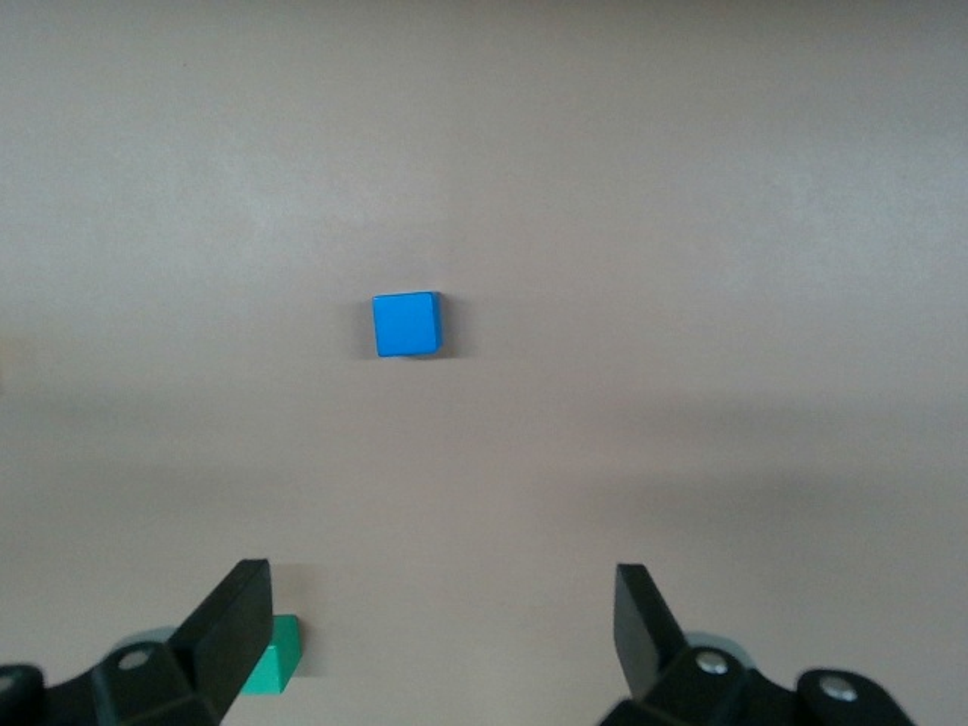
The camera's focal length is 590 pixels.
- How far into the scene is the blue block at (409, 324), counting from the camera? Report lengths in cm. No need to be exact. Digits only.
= 48
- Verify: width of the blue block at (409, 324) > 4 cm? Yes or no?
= Yes
